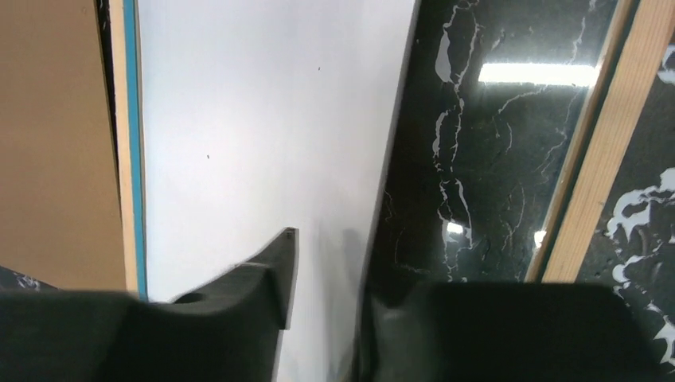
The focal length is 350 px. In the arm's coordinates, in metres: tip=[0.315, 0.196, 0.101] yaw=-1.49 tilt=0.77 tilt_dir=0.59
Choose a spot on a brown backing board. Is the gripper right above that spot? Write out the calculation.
Brown backing board: pixel (650, 32)
Where the gripper would land: (380, 195)
Gap right in the image ≈ 0.125 m
Gap up in the image ≈ 0.087 m
Image right, in the arm's axes = (cos(yaw), sin(yaw)) = (cos(-1.49), sin(-1.49)) = (0.081, -0.997)
Image up, in the arm's axes = (-sin(yaw), cos(yaw)) = (0.997, 0.081)
Move = gap right * image right + gap up * image up = 0.125 * (0.081, -0.997) + 0.087 * (0.997, 0.081) = (0.097, -0.118) m
Goal = tip + move = (0.315, 0.196) + (0.097, -0.118) = (0.412, 0.078) m
Distance to move = sqrt(0.097^2 + (-0.118)^2) = 0.153 m
Lined up (within 0.02 m)? 0.153 >= 0.02, so no
